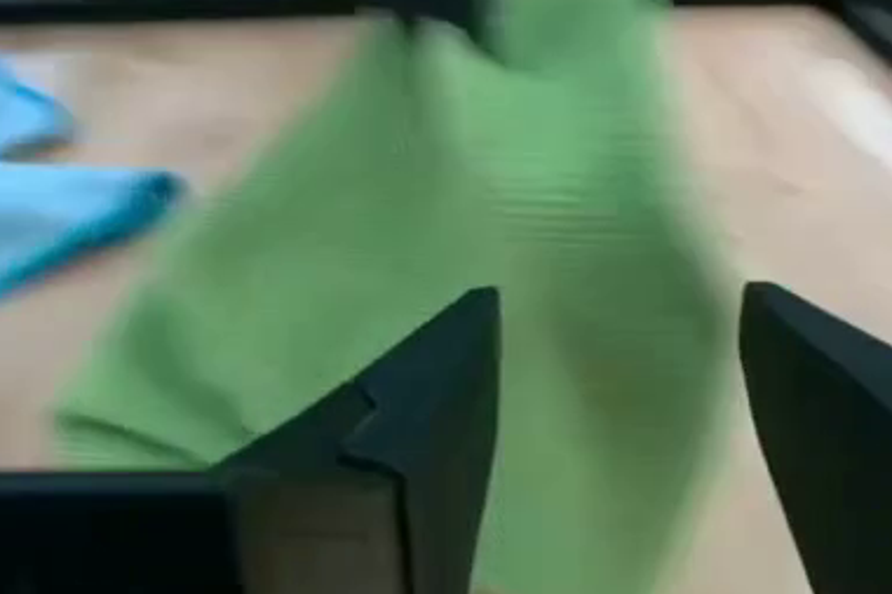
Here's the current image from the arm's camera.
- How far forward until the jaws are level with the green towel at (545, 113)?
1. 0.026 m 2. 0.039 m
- 2
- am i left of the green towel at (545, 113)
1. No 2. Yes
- 1
